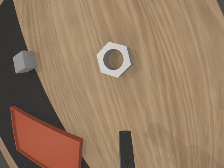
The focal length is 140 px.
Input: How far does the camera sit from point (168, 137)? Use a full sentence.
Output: The camera sees point (168, 137) at a depth of 15.0cm.
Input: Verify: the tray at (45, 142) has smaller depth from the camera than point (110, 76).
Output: No
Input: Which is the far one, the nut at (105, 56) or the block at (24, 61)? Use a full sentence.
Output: Of the nut at (105, 56) and the block at (24, 61), the more remote from the camera is the block.
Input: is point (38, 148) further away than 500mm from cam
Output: No
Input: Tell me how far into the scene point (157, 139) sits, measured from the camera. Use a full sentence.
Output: From where the picture was taken, point (157, 139) is about 15.4cm away.
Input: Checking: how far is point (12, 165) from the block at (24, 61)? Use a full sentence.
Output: In the real scene, point (12, 165) and the block at (24, 61) are separated by 32.7cm, point to point.
